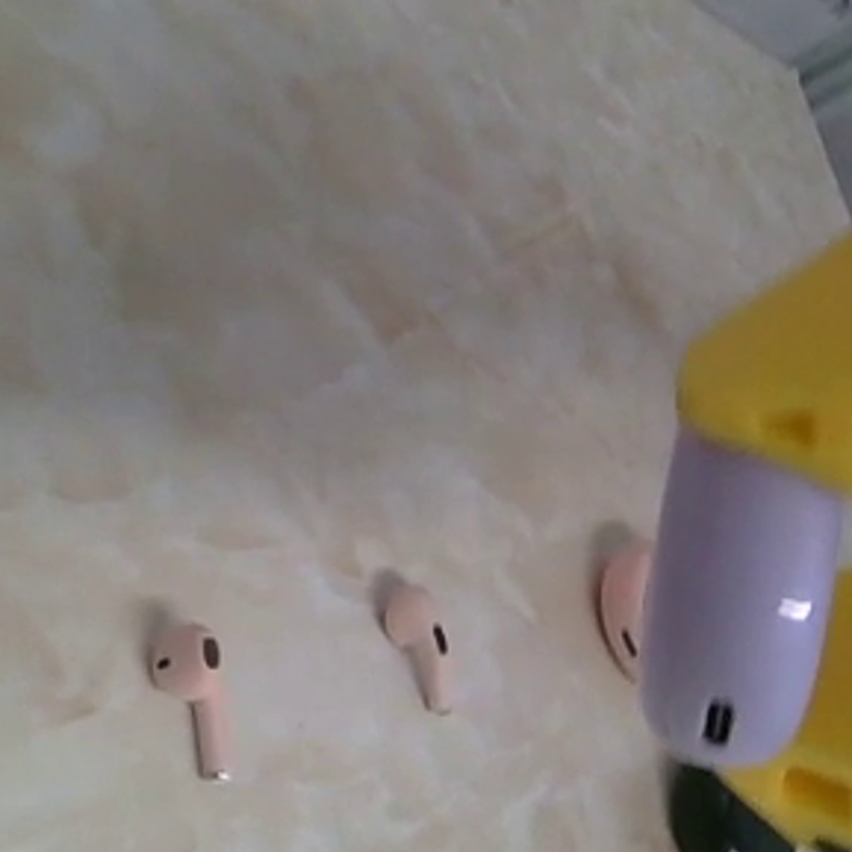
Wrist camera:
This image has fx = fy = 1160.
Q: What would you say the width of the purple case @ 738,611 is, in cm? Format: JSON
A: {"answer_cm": 2.1}
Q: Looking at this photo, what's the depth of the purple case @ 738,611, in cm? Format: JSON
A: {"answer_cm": 12.8}
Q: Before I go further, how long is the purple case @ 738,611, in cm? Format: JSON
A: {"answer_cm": 3.7}
